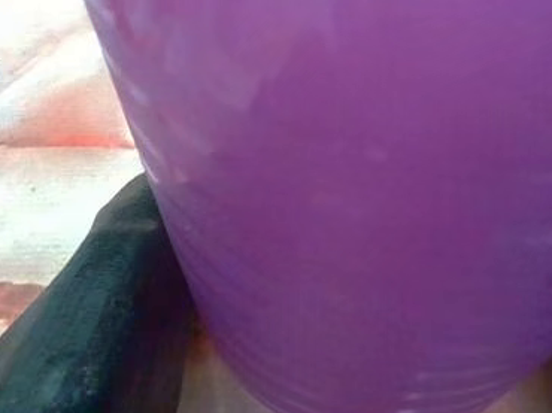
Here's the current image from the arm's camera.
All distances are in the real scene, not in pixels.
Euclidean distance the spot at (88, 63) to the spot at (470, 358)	0.118 metres.
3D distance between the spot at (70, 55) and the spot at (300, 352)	0.111 metres.
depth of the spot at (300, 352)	0.069 metres.
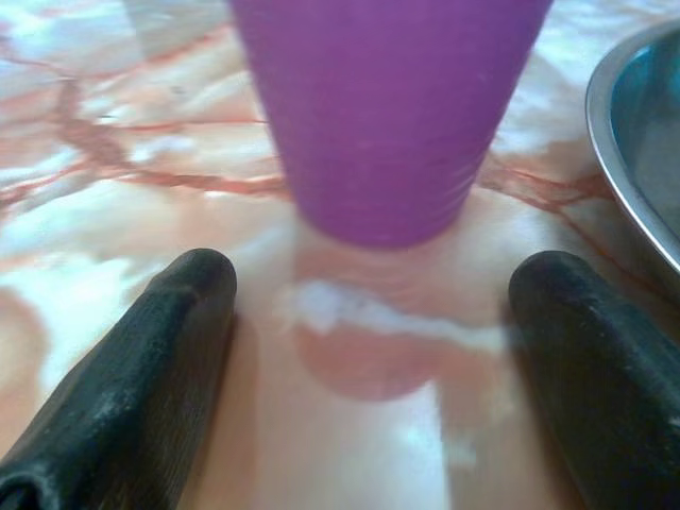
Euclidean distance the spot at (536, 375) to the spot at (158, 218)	0.115 metres.
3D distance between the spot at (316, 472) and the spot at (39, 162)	0.153 metres.
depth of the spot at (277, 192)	0.143 metres.
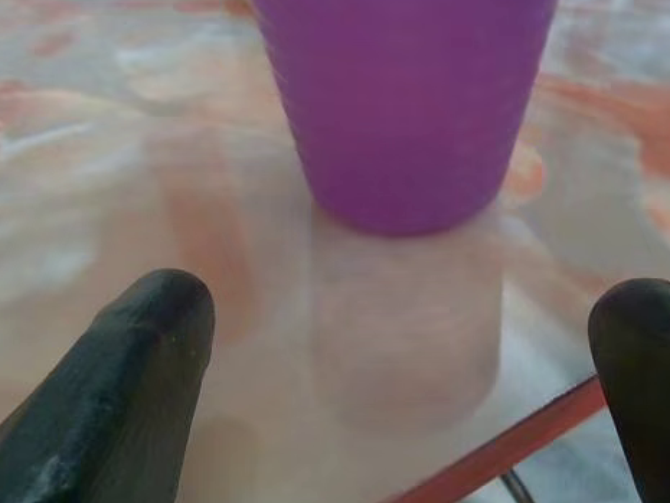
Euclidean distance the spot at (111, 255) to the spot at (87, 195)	0.032 metres.
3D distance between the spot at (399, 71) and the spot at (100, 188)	0.106 metres.
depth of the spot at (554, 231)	0.145 metres.
